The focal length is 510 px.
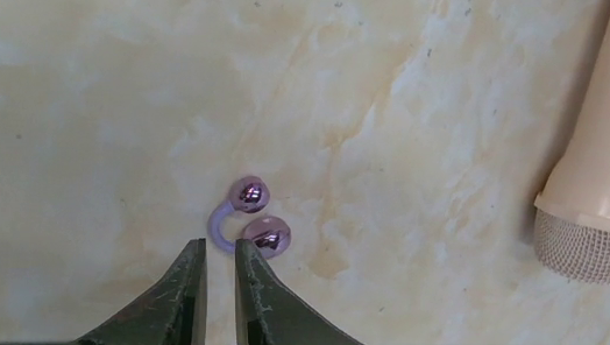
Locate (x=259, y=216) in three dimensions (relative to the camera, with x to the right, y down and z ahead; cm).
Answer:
(-1.7, 1.6, 18.6)

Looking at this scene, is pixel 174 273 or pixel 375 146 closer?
pixel 174 273

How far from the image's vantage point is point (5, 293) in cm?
14.4

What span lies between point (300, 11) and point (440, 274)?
0.489ft

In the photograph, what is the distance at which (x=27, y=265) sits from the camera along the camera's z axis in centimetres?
14.5

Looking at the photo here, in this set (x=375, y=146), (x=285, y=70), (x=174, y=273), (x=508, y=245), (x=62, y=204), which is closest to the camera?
(x=174, y=273)

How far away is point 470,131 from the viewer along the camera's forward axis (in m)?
0.231

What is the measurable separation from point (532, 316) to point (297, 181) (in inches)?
7.87

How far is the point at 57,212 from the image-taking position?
14.5 cm

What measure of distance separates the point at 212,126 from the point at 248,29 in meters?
0.033

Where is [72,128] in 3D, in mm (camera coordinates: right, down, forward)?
(-68, -13, 140)

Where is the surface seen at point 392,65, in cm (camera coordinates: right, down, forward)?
(3.2, -4.0, 19.6)

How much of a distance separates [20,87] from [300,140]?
0.095 m

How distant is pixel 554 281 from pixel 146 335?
0.290m

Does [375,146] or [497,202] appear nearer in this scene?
[375,146]

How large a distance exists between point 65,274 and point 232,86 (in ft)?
0.267

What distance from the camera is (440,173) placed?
0.229 metres

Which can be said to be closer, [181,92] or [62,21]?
[62,21]

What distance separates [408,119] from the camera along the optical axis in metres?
0.209

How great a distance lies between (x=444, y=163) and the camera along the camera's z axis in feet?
0.749

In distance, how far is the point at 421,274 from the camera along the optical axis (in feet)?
0.807

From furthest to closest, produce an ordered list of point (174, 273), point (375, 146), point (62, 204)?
point (375, 146), point (62, 204), point (174, 273)

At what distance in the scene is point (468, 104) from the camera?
0.224 m
